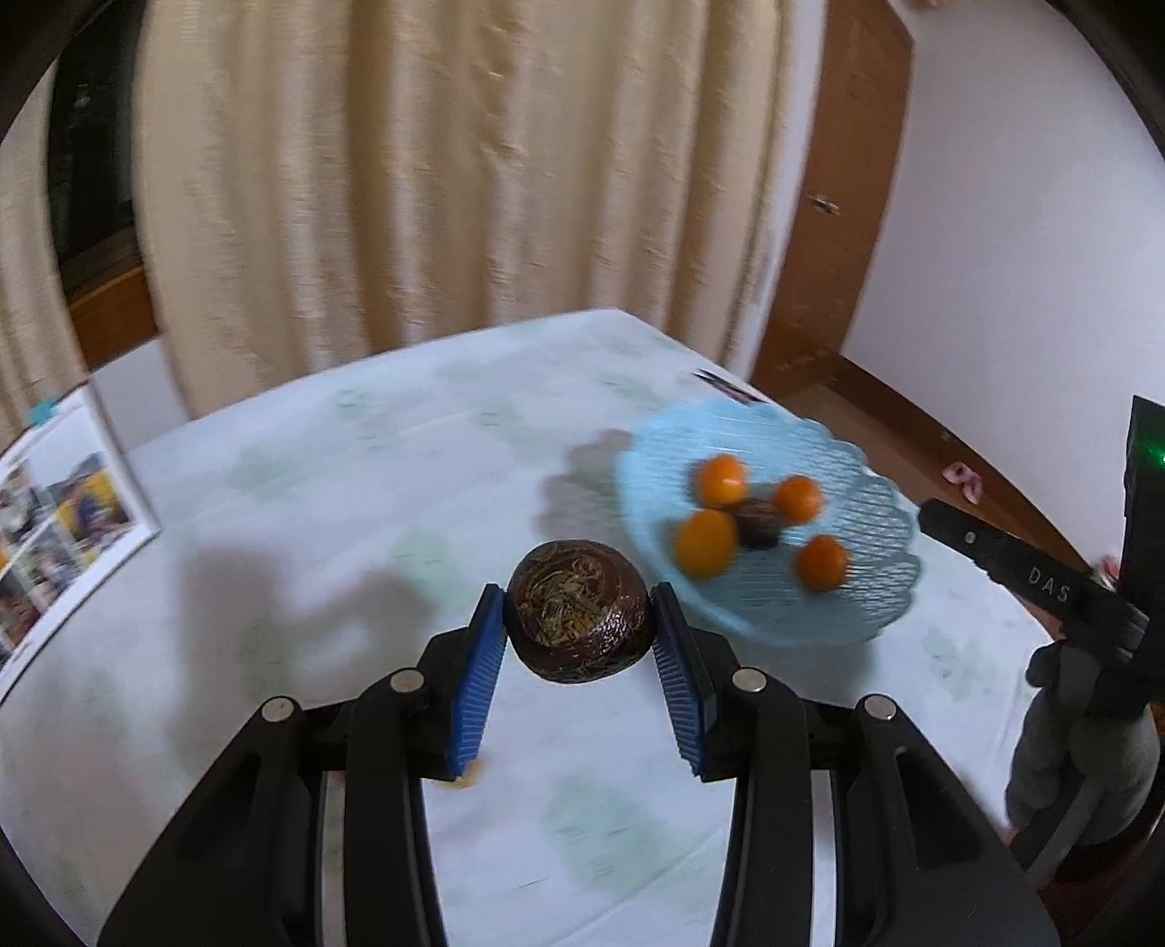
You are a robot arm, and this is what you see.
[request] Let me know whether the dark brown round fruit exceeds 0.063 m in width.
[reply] Nope.
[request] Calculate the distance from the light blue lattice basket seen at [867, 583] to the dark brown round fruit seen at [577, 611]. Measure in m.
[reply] About 0.246 m apart.
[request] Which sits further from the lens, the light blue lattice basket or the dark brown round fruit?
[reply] It would be the light blue lattice basket.
